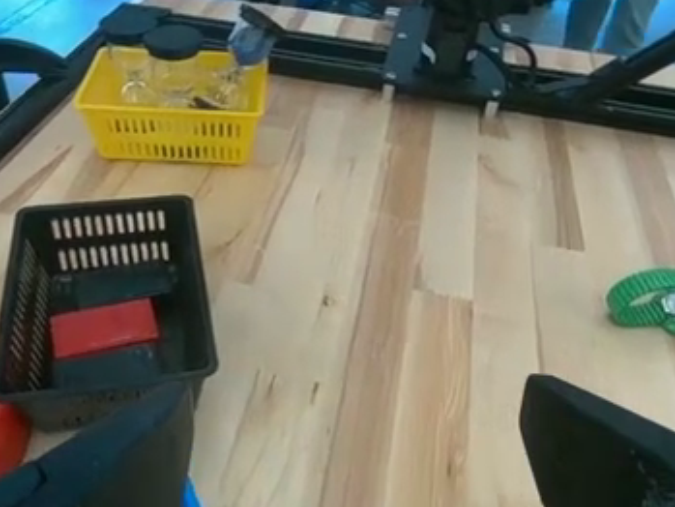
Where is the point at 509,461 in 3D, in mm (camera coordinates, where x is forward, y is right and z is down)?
(354, 98, 119)

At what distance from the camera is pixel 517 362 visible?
1.348 feet

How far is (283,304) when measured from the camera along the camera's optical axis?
43.1cm

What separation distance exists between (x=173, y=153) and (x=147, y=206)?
129mm

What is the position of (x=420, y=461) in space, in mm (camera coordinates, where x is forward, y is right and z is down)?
(348, 46, 117)

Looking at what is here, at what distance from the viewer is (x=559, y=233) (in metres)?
0.521

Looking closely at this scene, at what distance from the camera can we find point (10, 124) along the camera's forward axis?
549mm

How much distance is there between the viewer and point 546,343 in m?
0.427

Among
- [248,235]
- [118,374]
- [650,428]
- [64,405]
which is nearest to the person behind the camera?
[650,428]

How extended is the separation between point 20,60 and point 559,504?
0.648 meters

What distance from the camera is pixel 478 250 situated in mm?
494

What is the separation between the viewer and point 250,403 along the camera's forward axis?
36.6cm

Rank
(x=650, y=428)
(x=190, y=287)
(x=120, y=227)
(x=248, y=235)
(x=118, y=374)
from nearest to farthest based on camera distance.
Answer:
(x=650, y=428)
(x=118, y=374)
(x=190, y=287)
(x=120, y=227)
(x=248, y=235)

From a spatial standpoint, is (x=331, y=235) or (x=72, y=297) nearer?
(x=72, y=297)

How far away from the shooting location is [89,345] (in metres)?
0.364

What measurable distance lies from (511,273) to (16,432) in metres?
0.350

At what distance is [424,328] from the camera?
16.82 inches

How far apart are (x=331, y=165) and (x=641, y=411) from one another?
31.5 centimetres

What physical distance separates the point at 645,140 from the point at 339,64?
32.0cm

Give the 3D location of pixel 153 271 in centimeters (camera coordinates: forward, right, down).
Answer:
(42.5, -12.7, 1.3)

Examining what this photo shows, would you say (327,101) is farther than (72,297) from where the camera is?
Yes

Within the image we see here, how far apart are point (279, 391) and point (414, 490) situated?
98 mm

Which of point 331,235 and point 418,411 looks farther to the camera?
point 331,235
